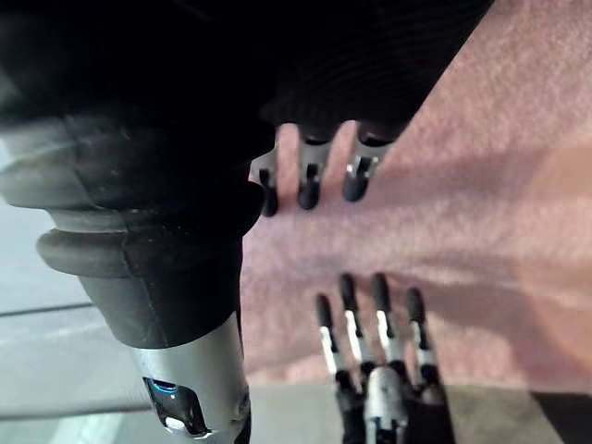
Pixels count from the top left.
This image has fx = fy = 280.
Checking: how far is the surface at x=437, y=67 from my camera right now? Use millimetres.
approx. 70 millimetres
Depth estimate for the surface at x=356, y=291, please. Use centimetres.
approx. 27.1 centimetres
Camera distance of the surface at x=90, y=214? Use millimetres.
approx. 54 millimetres
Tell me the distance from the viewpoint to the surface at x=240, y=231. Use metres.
approx. 0.070 metres
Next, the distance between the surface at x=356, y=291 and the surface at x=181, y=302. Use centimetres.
approx. 22.5 centimetres
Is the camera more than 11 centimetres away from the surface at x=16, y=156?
no
